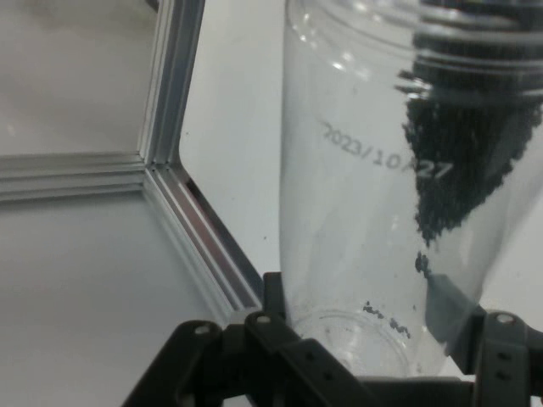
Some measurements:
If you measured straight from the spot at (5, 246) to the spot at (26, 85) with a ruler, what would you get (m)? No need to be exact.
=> 0.61 meters.
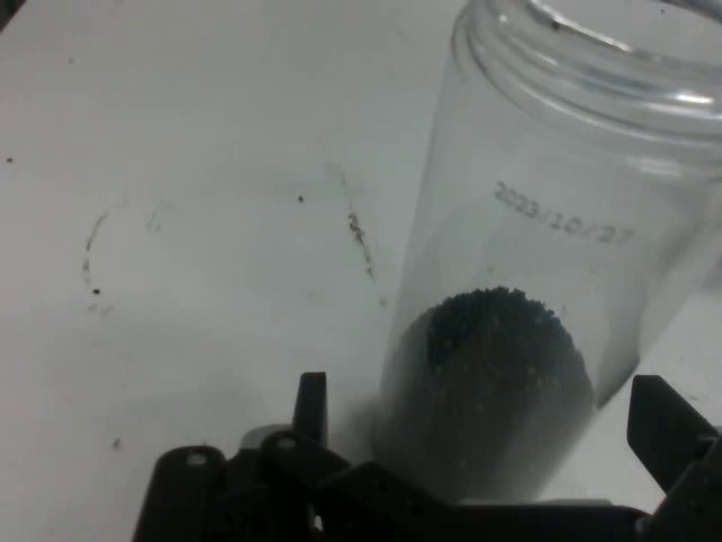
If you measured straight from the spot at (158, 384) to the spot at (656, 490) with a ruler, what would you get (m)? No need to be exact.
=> 0.18 meters.
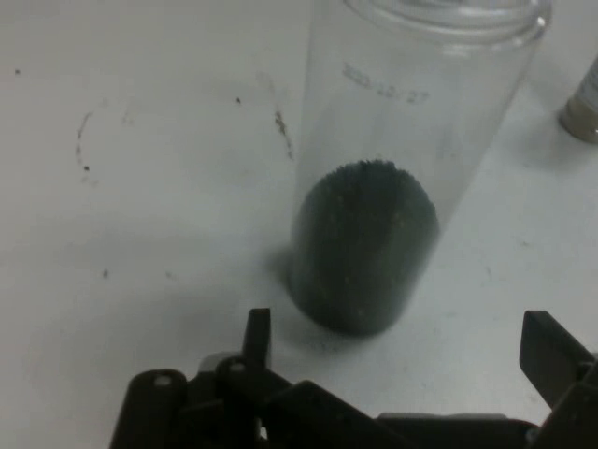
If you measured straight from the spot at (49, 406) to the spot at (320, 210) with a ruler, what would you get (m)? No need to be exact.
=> 0.14 meters.
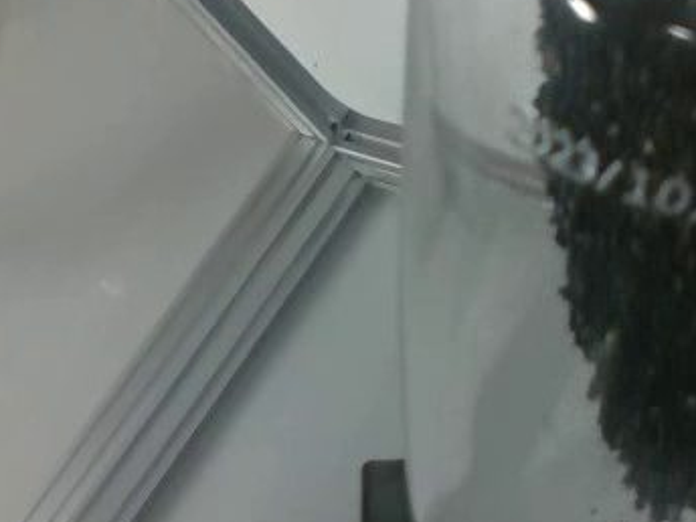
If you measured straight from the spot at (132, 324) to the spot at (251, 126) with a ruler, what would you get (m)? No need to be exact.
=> 0.24 meters.
